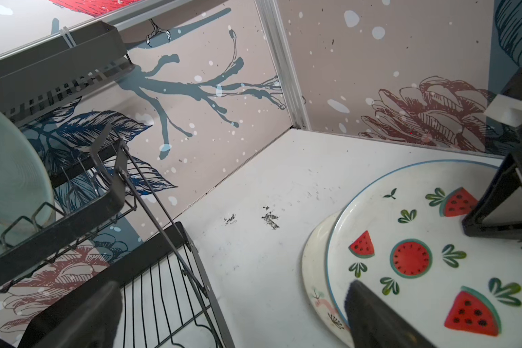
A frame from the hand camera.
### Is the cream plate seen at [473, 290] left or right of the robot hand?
right

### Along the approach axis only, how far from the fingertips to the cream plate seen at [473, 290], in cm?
7.1 cm

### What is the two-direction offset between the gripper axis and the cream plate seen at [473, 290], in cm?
right 21.9 cm, then down 10.2 cm

